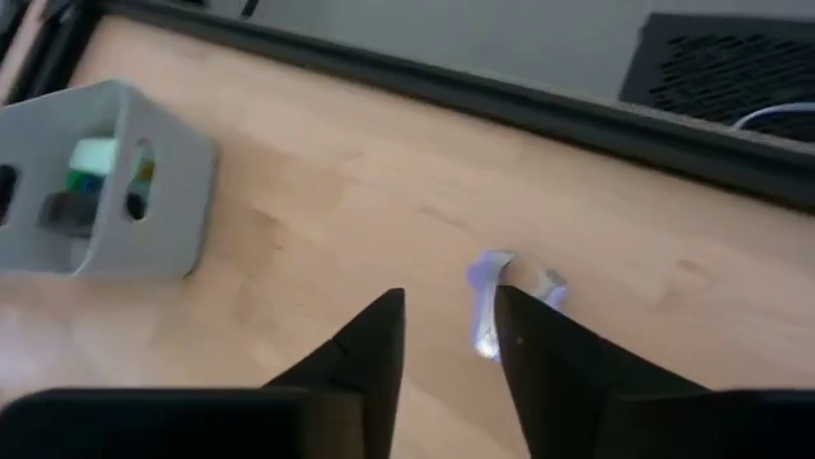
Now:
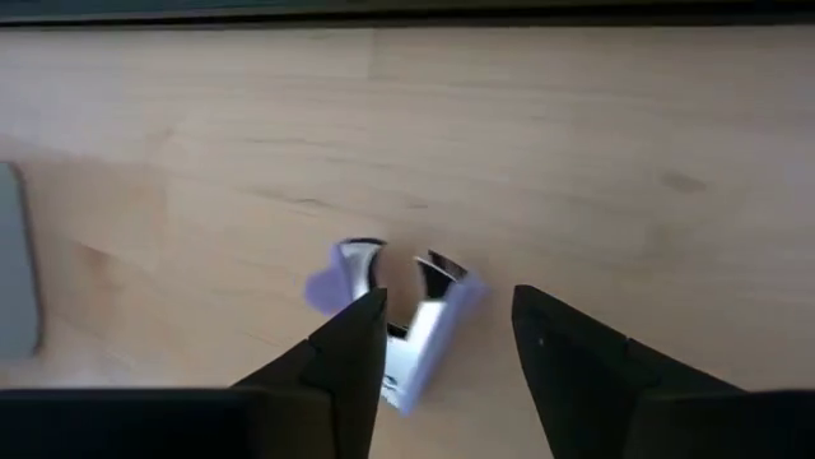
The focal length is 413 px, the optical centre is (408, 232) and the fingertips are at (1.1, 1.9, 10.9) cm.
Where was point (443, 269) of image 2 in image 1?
[550, 279]
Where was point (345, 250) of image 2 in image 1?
[492, 255]
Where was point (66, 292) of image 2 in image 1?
[230, 240]
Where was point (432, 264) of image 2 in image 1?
[544, 275]
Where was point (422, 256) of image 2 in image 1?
[540, 270]
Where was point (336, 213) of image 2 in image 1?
[476, 235]
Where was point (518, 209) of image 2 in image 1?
[595, 256]
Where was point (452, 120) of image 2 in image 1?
[563, 200]
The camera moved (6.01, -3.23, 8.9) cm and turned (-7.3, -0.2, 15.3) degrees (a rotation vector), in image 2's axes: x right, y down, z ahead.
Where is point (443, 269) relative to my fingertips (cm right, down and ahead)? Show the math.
Same point in image 1: (550, 279)
Lens distortion: small
Without the rotation = (550, 279) rotated by (7.3, 0.2, -15.3) degrees = (552, 188)
Shift in x = 552 - 443 = 109 px
Pixels from centre = 552 - 408 = 144 px
Depth = (focal length × move right - pixels from centre × move ahead) / shift = (413 × 6.01 - 144 × 8.9) / 109 = (2482.13 - 1281.6) / 109 = 1200.53 / 109 = 11.0 cm
Right of the camera = (x - centre x) × depth / focal length = (443 - 408) × 11.0 / 413 = 0.9 cm
Down from the camera = (y - centre y) × depth / focal length = (269 - 232) × 11.0 / 413 = 1.0 cm
Offset = (right, down, depth) - fingertips = (0.9, 1.0, 11.0) - (1.1, 1.9, 10.9) = (-0.2, -0.9, 0.1) cm
Would closing now pinch that exact spot? yes
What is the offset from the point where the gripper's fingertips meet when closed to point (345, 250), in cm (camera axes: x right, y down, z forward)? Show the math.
Same point in image 1: (492, 255)
Lens distortion: small
Without the rotation = (492, 255) rotated by (7.3, 0.2, -15.3) degrees = (490, 180)
Shift in x = 490 - 345 = 145 px
Pixels from centre = 490 - 408 = 82 px
Depth = (focal length × move right - pixels from centre × move ahead) / shift = (413 × 6.01 - 82 × 8.9) / 145 = (2482.13 - 729.8) / 145 = 1752.33 / 145 = 12.1 cm
Right of the camera = (x - centre x) × depth / focal length = (345 - 408) × 12.1 / 413 = -1.8 cm
Down from the camera = (y - centre y) × depth / focal length = (250 - 232) × 12.1 / 413 = 0.5 cm
Offset = (right, down, depth) - fingertips = (-1.8, 0.5, 12.1) - (1.1, 1.9, 10.9) = (-2.9, -1.4, 1.2) cm
Would closing now pinch that exact spot? no
